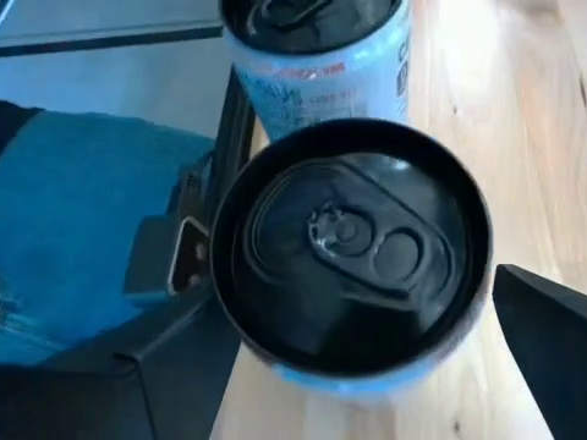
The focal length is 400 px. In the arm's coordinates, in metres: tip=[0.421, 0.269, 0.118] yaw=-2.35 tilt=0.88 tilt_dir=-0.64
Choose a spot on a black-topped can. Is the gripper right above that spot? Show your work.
Black-topped can: at (352, 256)
Going straight down, the gripper lands at: (378, 288)
Offset right in the picture: about -0.004 m
Offset up in the picture: about -0.001 m
Picture right, in the arm's axes = (cos(yaw), sin(yaw)) = (cos(-2.35), sin(-2.35)) = (-0.703, -0.711)
Picture up, in the arm's axes = (-sin(yaw), cos(yaw)) = (0.711, -0.703)
Move = offset right * picture right + offset up * picture up = -0.004 * (-0.703, -0.711) + (-0.001) * (0.711, -0.703) = (0.002, 0.004) m
Goal = tip + move = (0.421, 0.269) + (0.002, 0.004) = (0.423, 0.273) m
Length of the move = sqrt(0.002^2 + 0.004^2) = 0.004 m
Lined up (within 0.02 m)? 0.004 < 0.02, so yes
